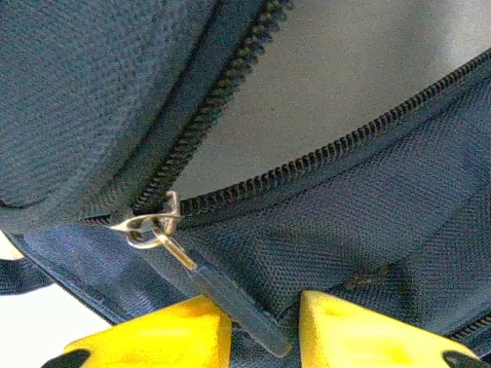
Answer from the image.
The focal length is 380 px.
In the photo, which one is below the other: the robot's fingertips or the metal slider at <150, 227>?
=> In the photo, the robot's fingertips are below the metal slider at <150, 227>.
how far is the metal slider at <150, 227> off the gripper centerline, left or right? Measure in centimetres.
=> 2.3 cm left, approximately.
